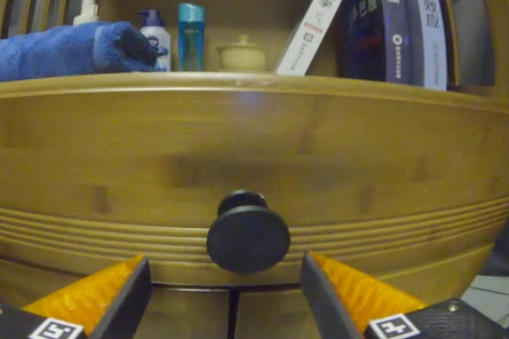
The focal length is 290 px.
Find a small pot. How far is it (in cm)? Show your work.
Pixel: (242, 54)
Opposite edges: (219, 53), (265, 53)
Apparent span = 265 - 219 = 46 px
True span ≈ 6.4 cm
Depth = focal length * true span / apparent span = 290 * 6.4 / 46 = 40.3 cm
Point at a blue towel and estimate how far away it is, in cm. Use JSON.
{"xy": [92, 48], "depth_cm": 20.1}
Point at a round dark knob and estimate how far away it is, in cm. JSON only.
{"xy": [250, 221], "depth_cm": 12.9}
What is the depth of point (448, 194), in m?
0.174
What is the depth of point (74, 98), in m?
0.146
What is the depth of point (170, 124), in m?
0.152
